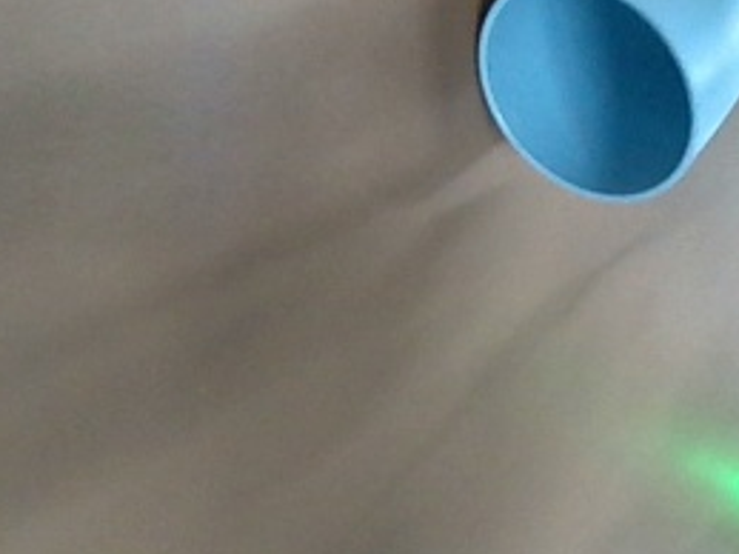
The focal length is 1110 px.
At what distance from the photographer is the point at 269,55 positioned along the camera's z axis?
0.295 metres

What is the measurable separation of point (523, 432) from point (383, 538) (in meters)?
0.091

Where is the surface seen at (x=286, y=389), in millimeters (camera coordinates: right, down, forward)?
(-26, 36, 357)

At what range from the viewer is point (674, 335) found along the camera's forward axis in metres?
0.587

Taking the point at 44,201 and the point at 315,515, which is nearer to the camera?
the point at 44,201

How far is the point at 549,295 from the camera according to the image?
1.519 feet

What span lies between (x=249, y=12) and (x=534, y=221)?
0.181 metres

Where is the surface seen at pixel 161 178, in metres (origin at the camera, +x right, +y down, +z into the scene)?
(-0.052, -0.025, 0.285)

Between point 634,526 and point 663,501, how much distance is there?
0.031 metres

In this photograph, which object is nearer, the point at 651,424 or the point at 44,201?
the point at 44,201

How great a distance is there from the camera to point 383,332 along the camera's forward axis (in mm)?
384

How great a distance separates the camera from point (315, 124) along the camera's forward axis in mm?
318

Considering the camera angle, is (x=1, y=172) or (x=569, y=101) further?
(x=569, y=101)

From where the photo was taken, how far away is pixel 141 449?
31.9cm

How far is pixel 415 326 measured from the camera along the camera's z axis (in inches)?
15.68

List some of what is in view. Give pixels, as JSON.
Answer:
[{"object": "cup", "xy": [634, 47]}]

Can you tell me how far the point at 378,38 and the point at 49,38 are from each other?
107 millimetres

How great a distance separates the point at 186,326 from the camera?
1.027ft
